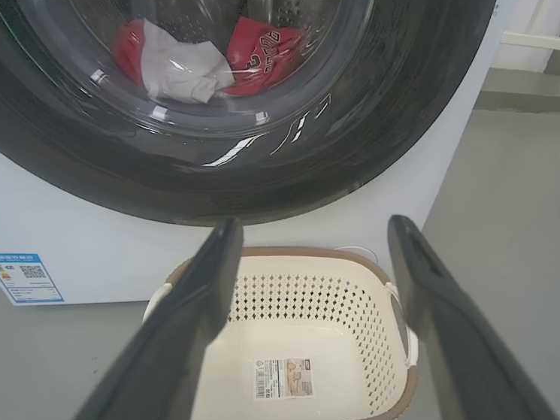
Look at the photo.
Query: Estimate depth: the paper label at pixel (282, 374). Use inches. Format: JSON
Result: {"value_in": 20.8}
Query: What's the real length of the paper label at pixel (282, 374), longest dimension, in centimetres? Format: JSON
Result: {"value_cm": 8.1}
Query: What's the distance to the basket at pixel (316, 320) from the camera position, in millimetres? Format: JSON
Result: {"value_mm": 592}
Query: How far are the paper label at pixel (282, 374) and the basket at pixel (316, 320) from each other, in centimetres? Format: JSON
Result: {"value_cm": 9.9}
